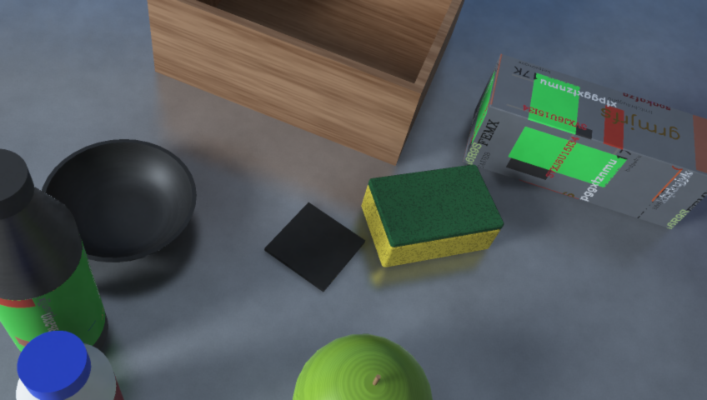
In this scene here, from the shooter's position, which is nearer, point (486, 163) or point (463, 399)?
point (463, 399)

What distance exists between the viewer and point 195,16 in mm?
495

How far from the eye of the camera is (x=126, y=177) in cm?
48.7

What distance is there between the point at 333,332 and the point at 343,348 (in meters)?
0.079

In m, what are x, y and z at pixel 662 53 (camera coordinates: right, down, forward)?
(0.326, -0.154, 0.692)

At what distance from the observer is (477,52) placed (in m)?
0.645

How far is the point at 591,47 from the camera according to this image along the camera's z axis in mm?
678

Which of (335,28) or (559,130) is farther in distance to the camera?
(335,28)

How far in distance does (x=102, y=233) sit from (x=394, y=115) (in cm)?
22.9

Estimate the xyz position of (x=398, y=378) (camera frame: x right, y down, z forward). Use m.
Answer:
(0.025, 0.098, 0.361)

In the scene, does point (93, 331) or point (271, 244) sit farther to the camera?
point (271, 244)

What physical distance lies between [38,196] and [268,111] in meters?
0.262

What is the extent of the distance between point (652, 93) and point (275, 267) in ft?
1.397

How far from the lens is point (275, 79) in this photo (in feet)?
1.695

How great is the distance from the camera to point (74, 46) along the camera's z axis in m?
0.562

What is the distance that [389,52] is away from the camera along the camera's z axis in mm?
618

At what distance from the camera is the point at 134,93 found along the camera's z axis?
0.543 metres
